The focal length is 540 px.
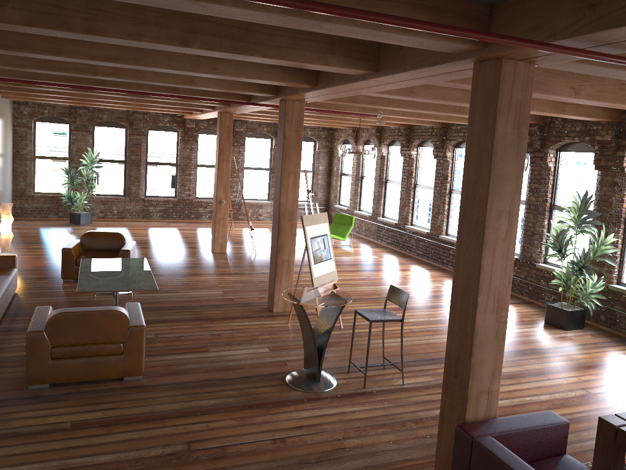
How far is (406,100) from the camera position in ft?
27.3

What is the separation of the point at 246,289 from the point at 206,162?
329 inches

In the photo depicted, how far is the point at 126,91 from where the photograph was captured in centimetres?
758

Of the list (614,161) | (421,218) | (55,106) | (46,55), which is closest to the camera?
(46,55)

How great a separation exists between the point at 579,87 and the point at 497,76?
2713 mm

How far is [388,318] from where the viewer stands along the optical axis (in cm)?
565

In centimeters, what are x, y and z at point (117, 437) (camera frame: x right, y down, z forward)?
(-157, 183, 436)

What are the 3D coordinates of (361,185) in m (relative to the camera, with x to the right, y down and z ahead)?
(1.46, -0.73, 16.25)

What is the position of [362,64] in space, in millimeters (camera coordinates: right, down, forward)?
(434, -1281, 4777)

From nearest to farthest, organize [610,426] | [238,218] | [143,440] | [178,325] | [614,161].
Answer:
[610,426] < [143,440] < [178,325] < [614,161] < [238,218]

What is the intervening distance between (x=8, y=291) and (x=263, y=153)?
10684 mm

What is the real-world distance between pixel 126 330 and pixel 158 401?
0.78m

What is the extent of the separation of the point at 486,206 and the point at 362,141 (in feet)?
41.0

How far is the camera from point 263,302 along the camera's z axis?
8461 millimetres

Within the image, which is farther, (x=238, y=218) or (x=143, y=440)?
(x=238, y=218)

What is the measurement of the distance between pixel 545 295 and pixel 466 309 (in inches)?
248

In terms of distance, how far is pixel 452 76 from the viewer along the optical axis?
4509 mm

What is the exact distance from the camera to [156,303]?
7.99m

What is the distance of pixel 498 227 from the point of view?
371cm

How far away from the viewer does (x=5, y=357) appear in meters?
5.75

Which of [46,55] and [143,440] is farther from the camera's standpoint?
[46,55]

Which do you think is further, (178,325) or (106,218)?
(106,218)

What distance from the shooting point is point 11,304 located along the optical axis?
751 centimetres
